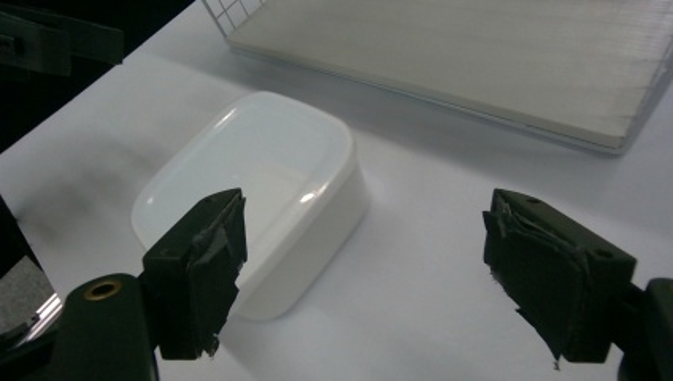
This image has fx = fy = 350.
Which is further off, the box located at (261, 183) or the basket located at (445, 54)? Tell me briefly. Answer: Farther: the basket
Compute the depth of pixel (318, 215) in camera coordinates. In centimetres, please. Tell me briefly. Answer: Close to 19.5 centimeters.
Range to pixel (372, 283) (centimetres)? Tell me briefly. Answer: It's roughly 21.0 centimeters from the lens.
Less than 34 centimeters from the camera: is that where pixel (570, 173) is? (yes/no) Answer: yes
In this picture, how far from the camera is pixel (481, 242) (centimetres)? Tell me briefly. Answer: 20.3 centimeters.
